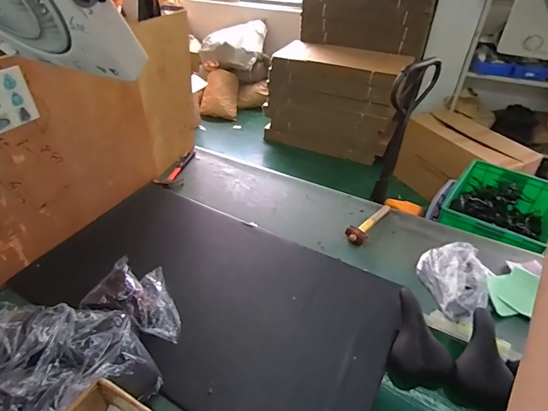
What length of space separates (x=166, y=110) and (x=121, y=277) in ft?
2.628

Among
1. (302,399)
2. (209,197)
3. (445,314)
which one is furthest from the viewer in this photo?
(209,197)

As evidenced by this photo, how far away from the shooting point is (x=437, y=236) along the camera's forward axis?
1.439 metres

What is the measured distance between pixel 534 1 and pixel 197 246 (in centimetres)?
115.4

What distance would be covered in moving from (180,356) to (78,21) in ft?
3.409

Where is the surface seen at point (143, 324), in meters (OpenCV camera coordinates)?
(-0.383, 0.350, 1.039)

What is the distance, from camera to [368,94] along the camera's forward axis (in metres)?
2.711

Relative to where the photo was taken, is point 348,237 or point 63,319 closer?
point 63,319

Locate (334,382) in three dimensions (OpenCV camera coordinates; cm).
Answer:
(16.1, 47.1, 96.9)

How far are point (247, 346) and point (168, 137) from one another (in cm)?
102.7

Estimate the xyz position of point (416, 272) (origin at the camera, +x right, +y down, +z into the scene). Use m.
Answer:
(0.500, 0.235, 1.293)

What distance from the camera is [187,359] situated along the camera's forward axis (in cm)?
117.2

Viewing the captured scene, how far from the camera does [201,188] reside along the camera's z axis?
165.4 centimetres

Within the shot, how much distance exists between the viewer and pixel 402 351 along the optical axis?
104.8cm

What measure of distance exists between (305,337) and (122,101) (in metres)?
1.094

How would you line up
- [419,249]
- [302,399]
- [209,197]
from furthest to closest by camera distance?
[209,197]
[419,249]
[302,399]

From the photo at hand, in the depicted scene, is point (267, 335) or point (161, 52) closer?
point (267, 335)

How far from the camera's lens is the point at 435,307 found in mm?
1180

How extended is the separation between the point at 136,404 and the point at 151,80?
1.196 meters

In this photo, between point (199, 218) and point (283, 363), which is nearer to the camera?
point (283, 363)

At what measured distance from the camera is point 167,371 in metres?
1.154

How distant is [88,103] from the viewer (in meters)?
1.245

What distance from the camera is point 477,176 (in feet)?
6.283
